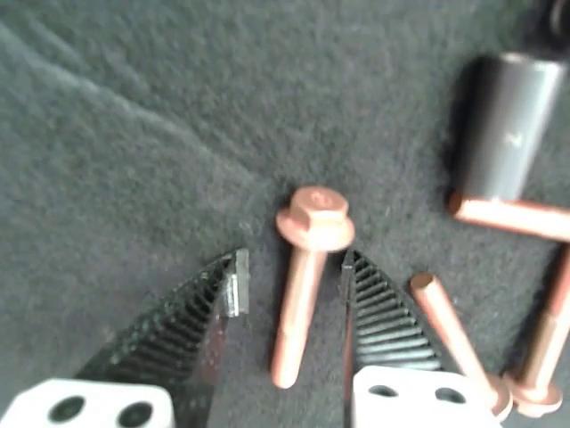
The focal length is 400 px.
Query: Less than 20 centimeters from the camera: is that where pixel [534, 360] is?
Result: Yes.
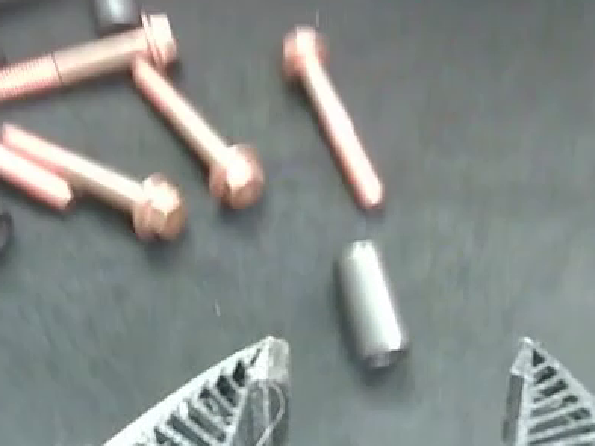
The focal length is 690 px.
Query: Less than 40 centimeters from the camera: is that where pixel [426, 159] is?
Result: Yes.
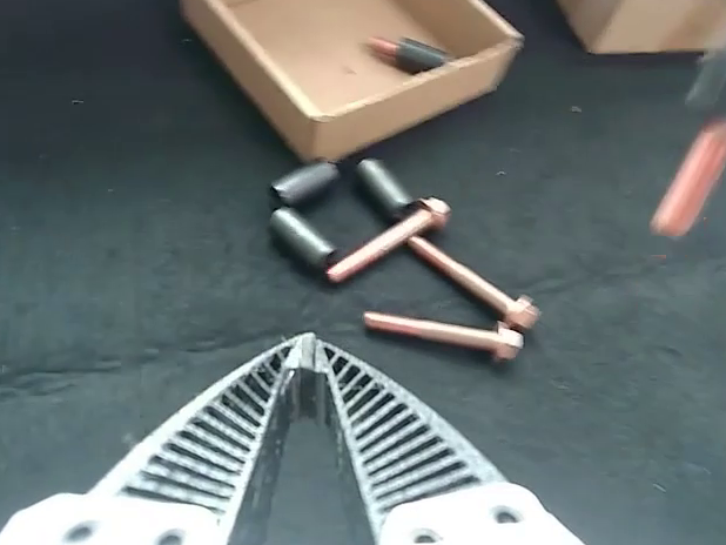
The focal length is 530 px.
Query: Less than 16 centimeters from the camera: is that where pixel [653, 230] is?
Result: No.
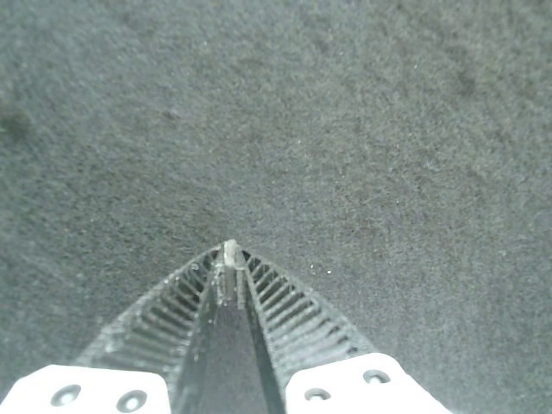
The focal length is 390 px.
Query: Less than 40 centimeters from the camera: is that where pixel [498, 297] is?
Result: Yes.
